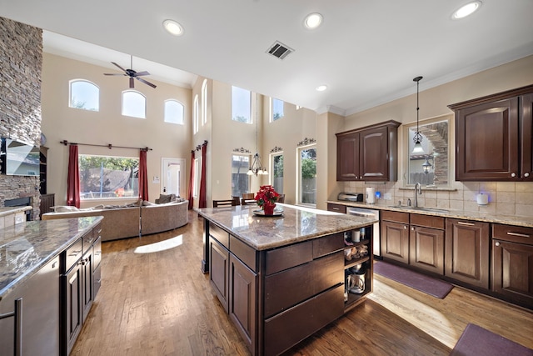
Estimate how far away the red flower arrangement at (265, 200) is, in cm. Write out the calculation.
Edges: (267, 185), (267, 215)
Real size ~ 34.0 cm
Size in pixels = 215 - 185 = 30 px
Focal length ~ 190 px
Depth = focal length * real size / size in pixels = 190 * 34.0 / 30 = 215.3 cm
